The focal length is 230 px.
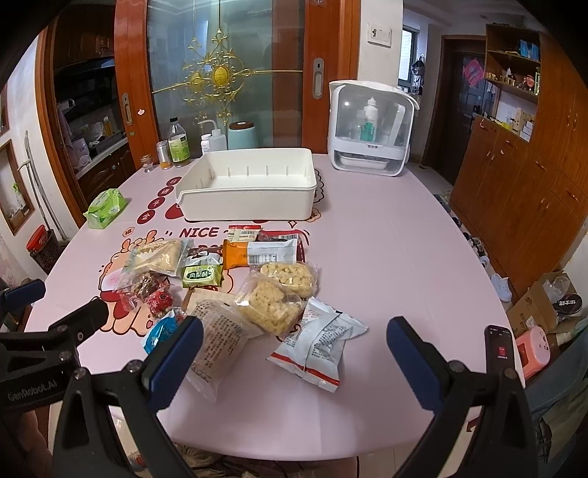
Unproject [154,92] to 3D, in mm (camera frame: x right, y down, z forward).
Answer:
(-556, -638, 585)

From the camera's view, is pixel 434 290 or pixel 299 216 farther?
pixel 299 216

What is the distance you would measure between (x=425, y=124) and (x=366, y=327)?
137.55 inches

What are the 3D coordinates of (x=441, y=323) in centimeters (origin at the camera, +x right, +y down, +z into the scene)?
(24.7, 11.8, 30.8)

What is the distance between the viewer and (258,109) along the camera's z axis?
71.3 centimetres

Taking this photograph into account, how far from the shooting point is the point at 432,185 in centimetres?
232.8

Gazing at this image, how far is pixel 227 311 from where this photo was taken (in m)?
0.284

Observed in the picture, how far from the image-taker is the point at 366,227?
0.478 meters

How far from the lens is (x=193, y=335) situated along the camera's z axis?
0.095 meters

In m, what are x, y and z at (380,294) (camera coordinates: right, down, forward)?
(0.143, 0.069, 0.353)

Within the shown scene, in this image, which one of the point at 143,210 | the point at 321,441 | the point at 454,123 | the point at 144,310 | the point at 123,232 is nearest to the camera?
the point at 321,441

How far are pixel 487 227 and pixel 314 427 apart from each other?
6.806ft

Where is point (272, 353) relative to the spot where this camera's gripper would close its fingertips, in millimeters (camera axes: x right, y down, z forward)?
(-31, 99, 155)

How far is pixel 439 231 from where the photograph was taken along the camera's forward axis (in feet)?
1.570

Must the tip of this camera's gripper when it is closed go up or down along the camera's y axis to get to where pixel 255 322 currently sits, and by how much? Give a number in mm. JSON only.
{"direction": "down", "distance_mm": 56}

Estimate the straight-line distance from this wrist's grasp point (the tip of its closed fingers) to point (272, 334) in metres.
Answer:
0.194

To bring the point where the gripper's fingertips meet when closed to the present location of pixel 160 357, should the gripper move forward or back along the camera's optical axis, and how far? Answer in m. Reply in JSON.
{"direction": "back", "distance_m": 0.059}

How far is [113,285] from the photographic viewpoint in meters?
0.346

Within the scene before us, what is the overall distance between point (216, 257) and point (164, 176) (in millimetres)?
530

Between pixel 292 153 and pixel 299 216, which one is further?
pixel 292 153

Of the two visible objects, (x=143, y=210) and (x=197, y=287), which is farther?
(x=143, y=210)

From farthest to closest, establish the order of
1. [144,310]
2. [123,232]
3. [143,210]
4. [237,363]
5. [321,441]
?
[143,210] > [123,232] > [144,310] > [237,363] > [321,441]

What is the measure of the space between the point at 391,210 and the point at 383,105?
1.124 feet

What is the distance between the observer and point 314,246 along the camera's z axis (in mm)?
432

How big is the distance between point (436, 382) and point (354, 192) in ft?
1.918

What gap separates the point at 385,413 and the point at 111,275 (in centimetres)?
55.2

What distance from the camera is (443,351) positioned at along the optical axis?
0.271m
